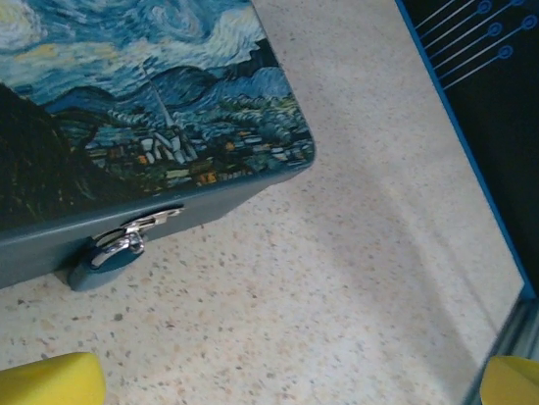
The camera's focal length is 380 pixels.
Q: fingertip offset to the box at 120,108 in gripper frame? Shift 2.1 inches left, 2.2 inches up and 2.0 inches forward.
Exercise: find the lateral displacement from the fingertips to the padlock at 98,267. Estimate: 2.9 inches left.
Work out how far the padlock at 98,267 is from the camera's viewpoint. Its depth is about 5.6 inches.
